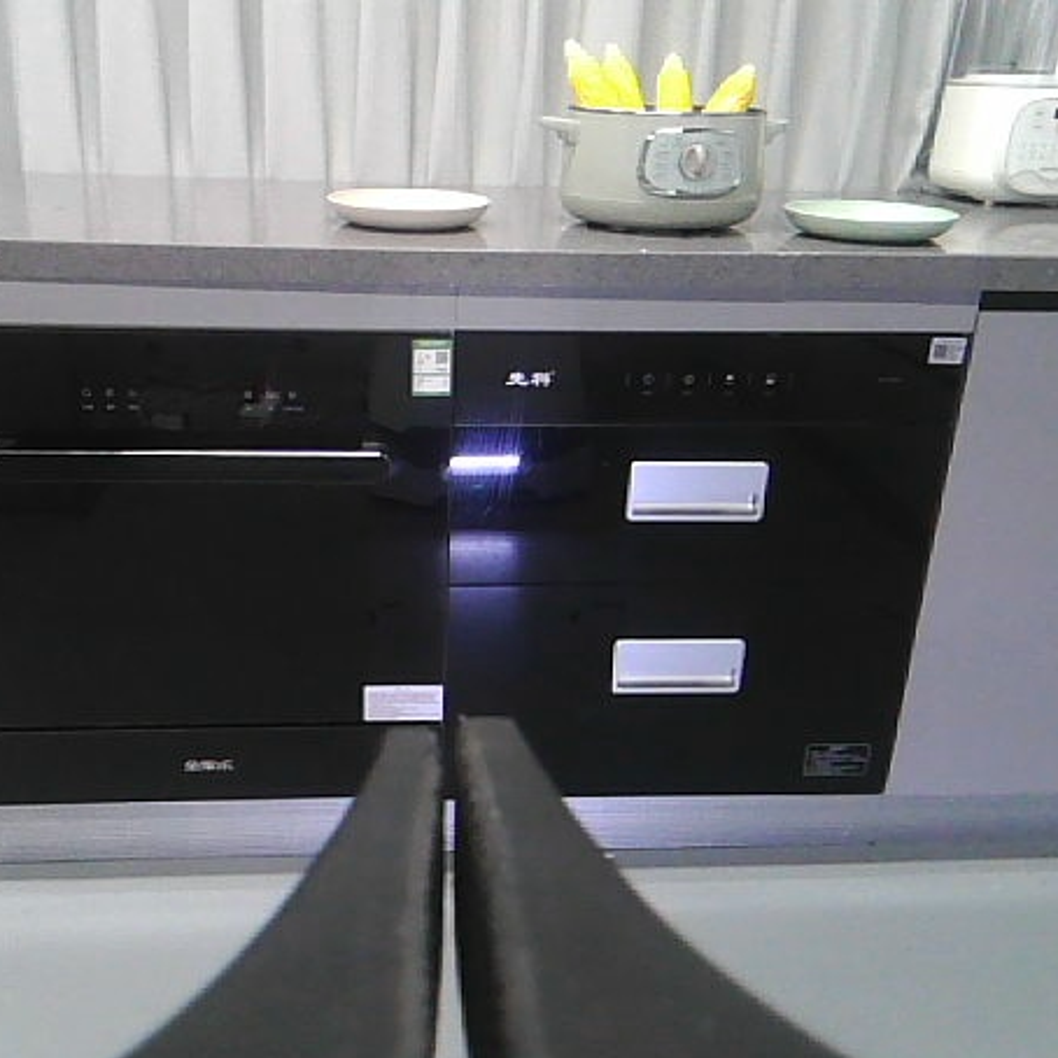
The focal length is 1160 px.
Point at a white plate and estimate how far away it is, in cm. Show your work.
Location: (411, 208)
Edges: (329, 207), (485, 212)
Size in the image = √((485 - 329)² + (212 - 207)²) = 156 px
Actual size ≈ 18.0 cm
Distance = focal length · actual size / size in the image = 1160 · 18.0 / 156 = 133.8 cm
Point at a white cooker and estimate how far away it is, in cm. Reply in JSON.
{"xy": [1017, 129], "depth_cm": 163.1}
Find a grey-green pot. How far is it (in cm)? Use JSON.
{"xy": [660, 171], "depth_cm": 129.7}
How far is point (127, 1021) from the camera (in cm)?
128.6
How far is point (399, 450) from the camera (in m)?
1.319
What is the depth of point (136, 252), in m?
1.214
